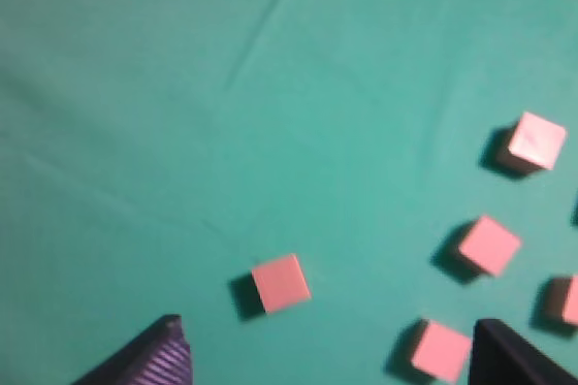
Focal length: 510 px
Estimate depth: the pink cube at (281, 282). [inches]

Approximately 12.6 in.

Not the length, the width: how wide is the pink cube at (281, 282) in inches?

Approximately 1.2 in.

